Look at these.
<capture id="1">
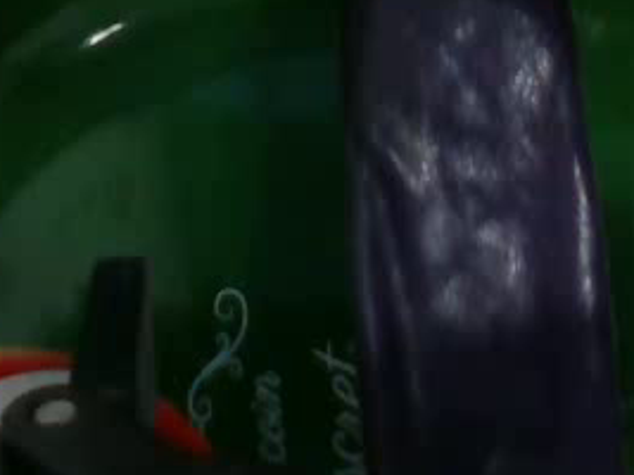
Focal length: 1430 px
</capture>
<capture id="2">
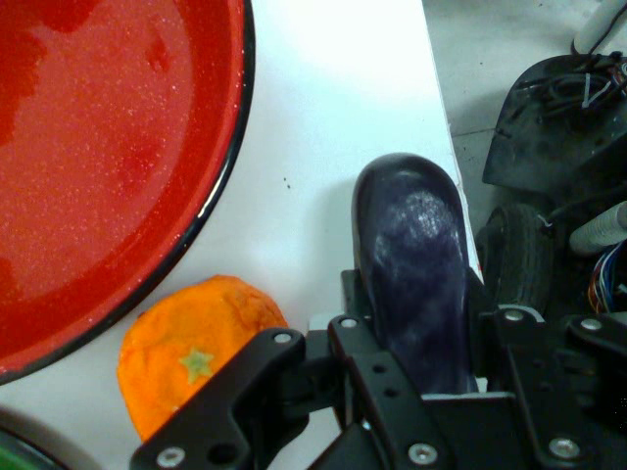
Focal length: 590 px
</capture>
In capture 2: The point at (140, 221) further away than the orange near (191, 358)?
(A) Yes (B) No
(A)

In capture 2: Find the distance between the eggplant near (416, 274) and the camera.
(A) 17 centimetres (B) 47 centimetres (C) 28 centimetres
(A)

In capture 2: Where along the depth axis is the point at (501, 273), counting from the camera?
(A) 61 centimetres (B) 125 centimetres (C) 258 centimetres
(A)

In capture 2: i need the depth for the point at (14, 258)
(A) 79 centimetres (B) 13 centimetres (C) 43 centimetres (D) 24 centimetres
(D)

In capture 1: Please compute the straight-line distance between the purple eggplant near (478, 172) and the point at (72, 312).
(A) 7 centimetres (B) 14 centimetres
(A)

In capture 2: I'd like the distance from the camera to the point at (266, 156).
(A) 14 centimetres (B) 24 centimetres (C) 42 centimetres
(B)

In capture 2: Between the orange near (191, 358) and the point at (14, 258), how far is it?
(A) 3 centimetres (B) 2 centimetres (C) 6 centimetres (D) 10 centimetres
(D)

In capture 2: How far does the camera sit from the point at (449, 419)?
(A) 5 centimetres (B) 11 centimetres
(B)

